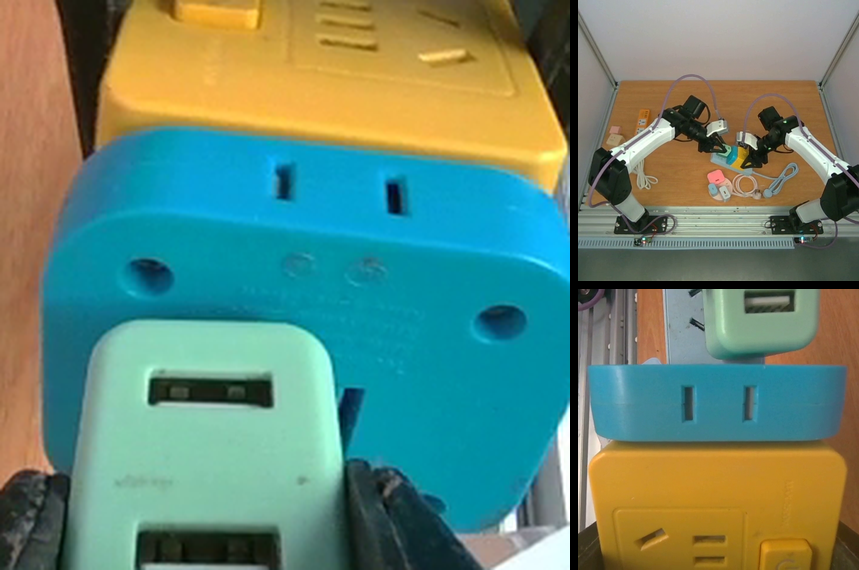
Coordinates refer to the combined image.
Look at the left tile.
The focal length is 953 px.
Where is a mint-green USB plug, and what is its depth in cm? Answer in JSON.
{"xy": [209, 546], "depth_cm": 8.5}
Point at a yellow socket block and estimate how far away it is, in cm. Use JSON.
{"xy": [331, 62], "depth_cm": 12.5}
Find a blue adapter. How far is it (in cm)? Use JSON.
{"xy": [403, 292], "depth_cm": 10.5}
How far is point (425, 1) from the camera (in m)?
0.141
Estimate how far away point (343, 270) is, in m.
0.104
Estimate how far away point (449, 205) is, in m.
0.106
